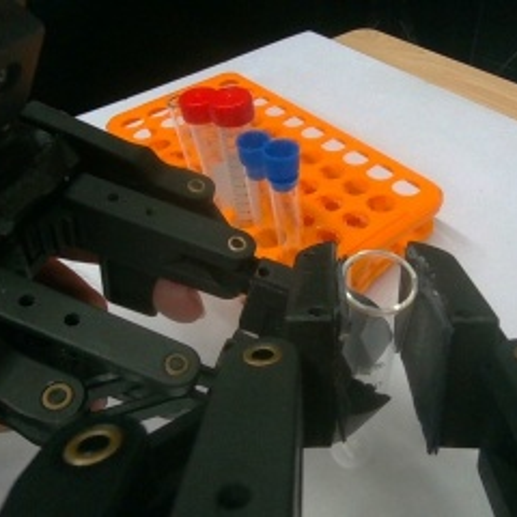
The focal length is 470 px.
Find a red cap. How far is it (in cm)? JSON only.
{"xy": [231, 102], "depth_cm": 21.4}
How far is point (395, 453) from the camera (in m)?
0.23
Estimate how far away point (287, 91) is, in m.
0.48
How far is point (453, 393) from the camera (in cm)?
7.4
